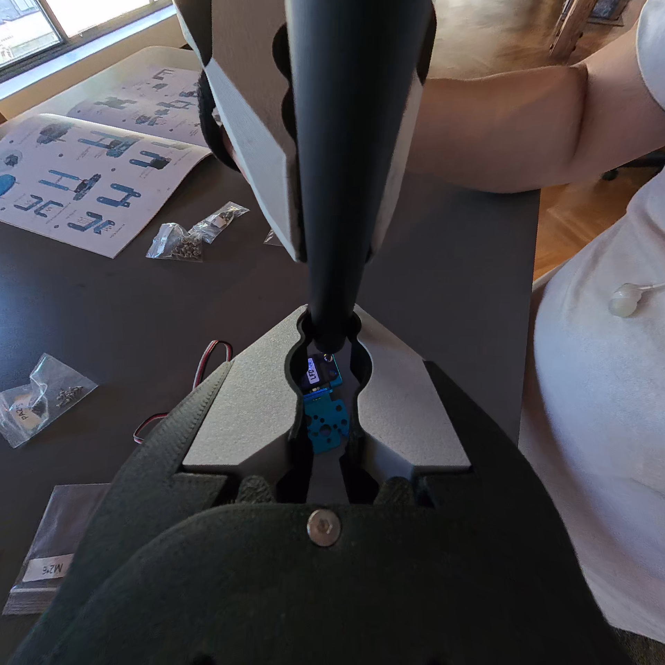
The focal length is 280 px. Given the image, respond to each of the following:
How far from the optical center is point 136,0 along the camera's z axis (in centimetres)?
297.9

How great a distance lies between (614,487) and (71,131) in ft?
2.209

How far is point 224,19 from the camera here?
8.4 centimetres

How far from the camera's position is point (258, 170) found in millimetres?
79

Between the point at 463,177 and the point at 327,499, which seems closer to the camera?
the point at 327,499

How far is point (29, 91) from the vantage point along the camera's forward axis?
7.304 ft

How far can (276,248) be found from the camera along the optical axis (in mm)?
285

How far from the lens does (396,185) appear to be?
0.084m

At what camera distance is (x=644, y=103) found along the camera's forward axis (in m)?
0.220

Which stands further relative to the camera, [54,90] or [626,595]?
[54,90]

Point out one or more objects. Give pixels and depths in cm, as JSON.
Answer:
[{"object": "open parts manual", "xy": [90, 172], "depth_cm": 34.3}]

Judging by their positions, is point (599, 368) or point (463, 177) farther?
point (463, 177)

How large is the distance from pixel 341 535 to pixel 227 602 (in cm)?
1.9

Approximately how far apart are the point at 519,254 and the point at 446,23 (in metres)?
5.206

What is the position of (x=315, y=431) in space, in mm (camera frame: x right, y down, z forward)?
(-11, 65, 184)

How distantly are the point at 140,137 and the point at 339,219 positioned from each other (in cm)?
46.8

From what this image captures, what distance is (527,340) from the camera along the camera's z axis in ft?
0.785

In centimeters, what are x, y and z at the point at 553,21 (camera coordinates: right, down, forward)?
(274.6, -386.0, 346.4)
